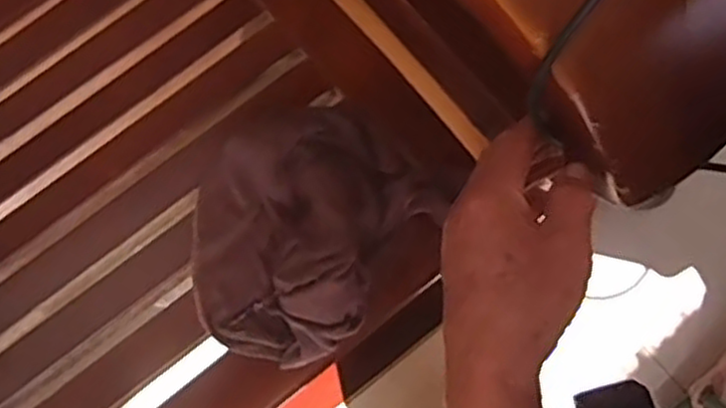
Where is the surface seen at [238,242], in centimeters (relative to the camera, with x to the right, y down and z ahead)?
(-9.3, 2.8, 56.2)

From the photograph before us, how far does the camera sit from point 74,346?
56.2cm

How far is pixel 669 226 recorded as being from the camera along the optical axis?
862 millimetres

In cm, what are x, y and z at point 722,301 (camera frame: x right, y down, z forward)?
(40.1, 10.8, 84.4)

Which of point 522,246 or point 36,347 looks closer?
point 522,246

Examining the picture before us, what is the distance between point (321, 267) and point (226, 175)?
0.12 m

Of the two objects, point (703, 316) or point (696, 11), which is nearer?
point (696, 11)

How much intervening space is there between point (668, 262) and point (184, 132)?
1.863ft

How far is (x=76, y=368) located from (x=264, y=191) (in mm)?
190

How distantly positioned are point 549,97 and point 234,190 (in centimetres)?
27.2

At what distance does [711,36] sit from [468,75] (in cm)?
26.0

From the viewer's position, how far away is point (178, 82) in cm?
62.3

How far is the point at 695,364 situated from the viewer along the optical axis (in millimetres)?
837

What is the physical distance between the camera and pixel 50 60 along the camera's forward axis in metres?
0.65

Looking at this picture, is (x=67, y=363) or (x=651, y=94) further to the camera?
(x=67, y=363)

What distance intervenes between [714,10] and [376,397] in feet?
1.94

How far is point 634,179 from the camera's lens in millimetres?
383

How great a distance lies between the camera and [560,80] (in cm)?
36.3

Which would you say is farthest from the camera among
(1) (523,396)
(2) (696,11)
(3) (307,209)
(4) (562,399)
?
(4) (562,399)

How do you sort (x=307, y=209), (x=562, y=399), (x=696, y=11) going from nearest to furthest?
(x=696, y=11)
(x=307, y=209)
(x=562, y=399)

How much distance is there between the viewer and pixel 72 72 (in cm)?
64.8

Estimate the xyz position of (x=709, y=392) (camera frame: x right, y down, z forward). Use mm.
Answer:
(369, 201, 805)

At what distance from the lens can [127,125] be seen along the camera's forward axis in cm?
61.0
